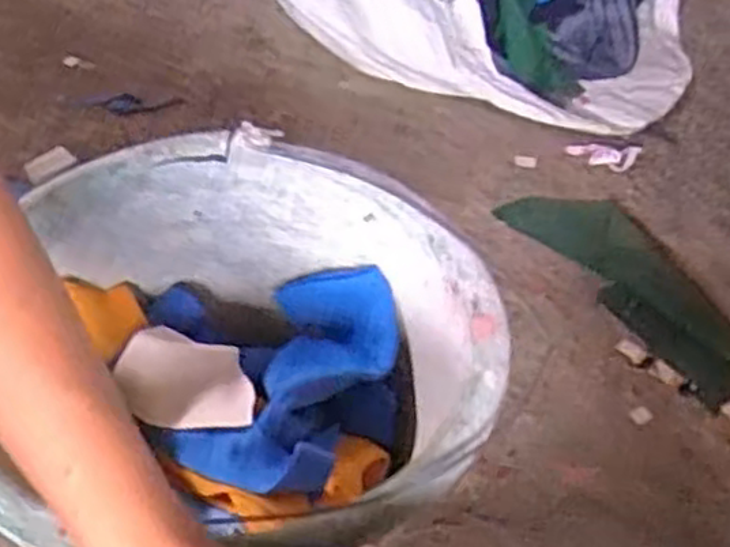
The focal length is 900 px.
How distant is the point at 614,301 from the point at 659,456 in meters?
0.117

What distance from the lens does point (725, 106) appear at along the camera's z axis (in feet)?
2.594

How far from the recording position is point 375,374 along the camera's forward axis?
0.474 metres

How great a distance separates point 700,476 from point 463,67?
1.305ft

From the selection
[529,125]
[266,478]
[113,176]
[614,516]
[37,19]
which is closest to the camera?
[266,478]

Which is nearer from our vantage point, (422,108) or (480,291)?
(480,291)

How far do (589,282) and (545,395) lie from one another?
0.101 metres

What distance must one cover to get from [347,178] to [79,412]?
0.232 metres

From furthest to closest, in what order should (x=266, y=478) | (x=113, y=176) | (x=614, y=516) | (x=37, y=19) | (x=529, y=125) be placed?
(x=37, y=19) > (x=529, y=125) > (x=614, y=516) > (x=113, y=176) > (x=266, y=478)

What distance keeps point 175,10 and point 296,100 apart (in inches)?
8.62

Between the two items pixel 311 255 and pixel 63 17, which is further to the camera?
pixel 63 17

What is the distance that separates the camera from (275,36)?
829mm

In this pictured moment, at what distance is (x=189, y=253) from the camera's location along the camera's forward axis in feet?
1.701

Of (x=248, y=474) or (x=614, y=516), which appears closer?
(x=248, y=474)

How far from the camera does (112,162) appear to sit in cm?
47.6

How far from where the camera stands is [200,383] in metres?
0.459

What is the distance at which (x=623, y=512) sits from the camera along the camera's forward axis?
20.74 inches

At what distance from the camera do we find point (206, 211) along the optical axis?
505mm

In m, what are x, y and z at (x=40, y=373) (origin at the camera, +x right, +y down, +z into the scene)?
(-0.099, 0.030, 0.270)

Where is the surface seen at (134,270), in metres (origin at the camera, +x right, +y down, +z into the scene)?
(-0.132, -0.002, 0.509)

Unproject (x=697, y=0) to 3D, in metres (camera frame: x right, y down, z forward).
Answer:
(0.330, -0.271, 0.913)

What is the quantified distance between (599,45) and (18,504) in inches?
24.98

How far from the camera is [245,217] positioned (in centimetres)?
50.4
